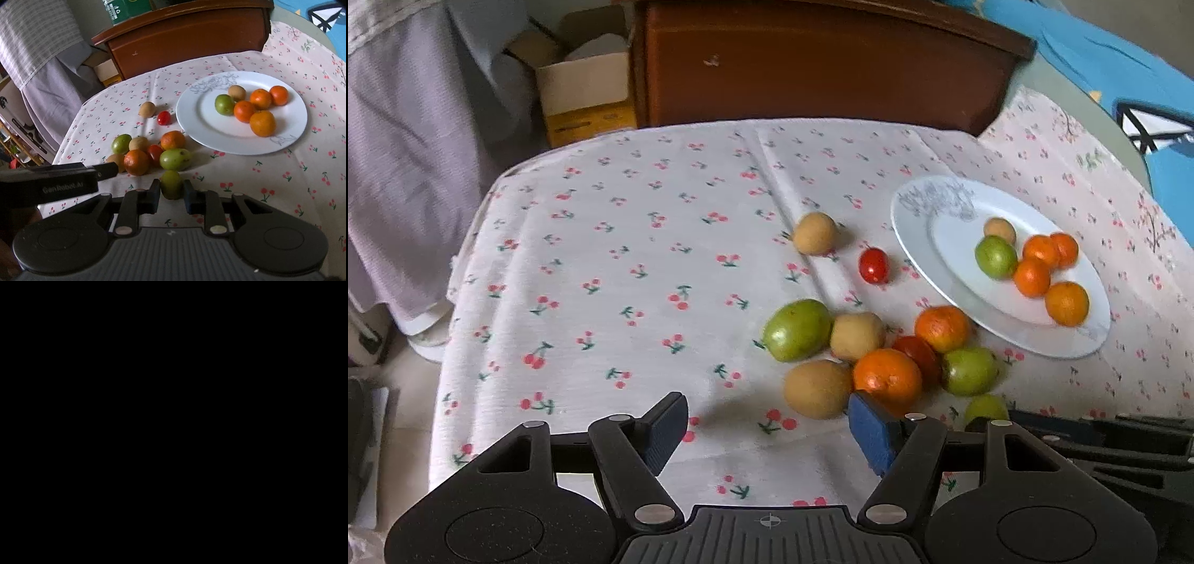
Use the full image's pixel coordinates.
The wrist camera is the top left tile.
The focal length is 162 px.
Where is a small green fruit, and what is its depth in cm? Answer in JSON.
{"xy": [171, 184], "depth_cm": 13.6}
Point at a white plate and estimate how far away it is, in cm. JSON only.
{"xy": [195, 121], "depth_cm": 21.9}
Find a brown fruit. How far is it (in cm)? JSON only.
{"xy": [237, 92], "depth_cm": 21.7}
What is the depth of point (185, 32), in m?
0.330
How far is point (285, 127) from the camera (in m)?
0.167
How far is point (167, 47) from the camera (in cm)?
36.3
